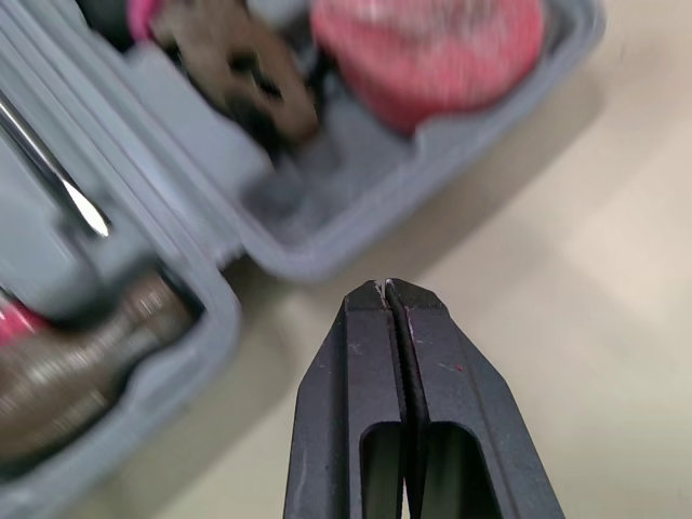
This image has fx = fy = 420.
**Question:** Camera-to-surface at <428, 147> range? No need to be exact. Reply in plain English.
**Answer:** Around 4 inches.

**Question:** What's the spatial distance between the surface at <85, 106> and the surface at <189, 239>? No need to be exact. Reply in plain English.
**Answer:** Roughly 2 inches in a straight line.

**Question:** Say which is more distant from the camera: the surface at <623, 228> or the surface at <98, 457>. Reply in plain English.
**Answer:** The surface at <623, 228> sits farther back.

